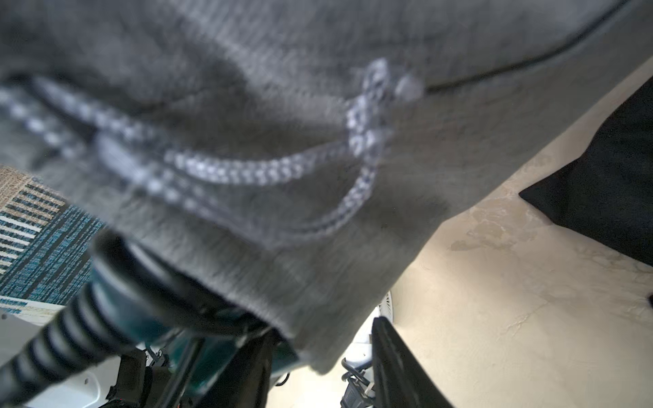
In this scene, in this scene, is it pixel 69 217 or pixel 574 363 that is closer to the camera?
pixel 574 363

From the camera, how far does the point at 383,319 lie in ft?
0.299

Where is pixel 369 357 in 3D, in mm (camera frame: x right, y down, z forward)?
(55, 169, 268)

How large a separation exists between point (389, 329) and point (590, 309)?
0.951 feet

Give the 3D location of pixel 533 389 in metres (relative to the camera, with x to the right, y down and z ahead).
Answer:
(0.206, 0.171, 0.223)

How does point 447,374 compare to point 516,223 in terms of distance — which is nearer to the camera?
point 447,374

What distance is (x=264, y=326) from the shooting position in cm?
7.2

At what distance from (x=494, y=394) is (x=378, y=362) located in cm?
24.9

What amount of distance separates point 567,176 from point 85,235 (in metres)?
0.877

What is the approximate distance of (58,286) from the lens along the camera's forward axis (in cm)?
51.6

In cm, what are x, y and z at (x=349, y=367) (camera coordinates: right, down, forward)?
(3.1, 17.6, 26.1)

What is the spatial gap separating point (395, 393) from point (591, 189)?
308mm

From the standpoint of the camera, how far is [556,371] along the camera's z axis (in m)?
0.222

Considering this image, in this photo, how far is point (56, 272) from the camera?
510mm

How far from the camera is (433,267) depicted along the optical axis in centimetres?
31.6

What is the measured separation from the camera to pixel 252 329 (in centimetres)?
7.1

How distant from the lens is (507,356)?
0.794ft

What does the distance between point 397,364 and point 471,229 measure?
1.006 feet

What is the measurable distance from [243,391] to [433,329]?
0.290 metres

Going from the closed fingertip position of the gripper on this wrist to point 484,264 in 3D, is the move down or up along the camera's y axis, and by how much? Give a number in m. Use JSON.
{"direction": "down", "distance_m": 0.023}

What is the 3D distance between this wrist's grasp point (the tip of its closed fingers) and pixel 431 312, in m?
0.254

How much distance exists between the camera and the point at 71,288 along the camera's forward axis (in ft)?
1.752

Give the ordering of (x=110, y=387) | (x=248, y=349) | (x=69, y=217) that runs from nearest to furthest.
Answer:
(x=248, y=349) → (x=110, y=387) → (x=69, y=217)

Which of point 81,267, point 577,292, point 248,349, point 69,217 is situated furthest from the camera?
point 81,267

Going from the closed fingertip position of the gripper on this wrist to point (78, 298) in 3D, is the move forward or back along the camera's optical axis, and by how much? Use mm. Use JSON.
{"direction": "back", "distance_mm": 38}

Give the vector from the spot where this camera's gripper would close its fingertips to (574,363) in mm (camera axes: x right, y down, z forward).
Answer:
(240, 93, 124)

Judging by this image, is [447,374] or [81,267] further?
[81,267]
